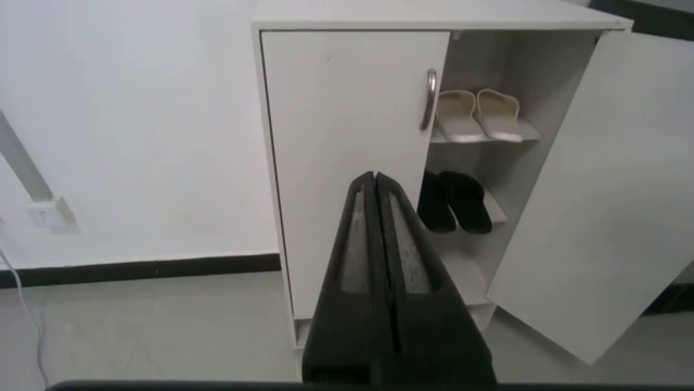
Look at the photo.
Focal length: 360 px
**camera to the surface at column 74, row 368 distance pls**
841 mm

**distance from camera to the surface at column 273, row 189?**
533 mm

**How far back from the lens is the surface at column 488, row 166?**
841 mm

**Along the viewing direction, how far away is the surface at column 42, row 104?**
687 mm

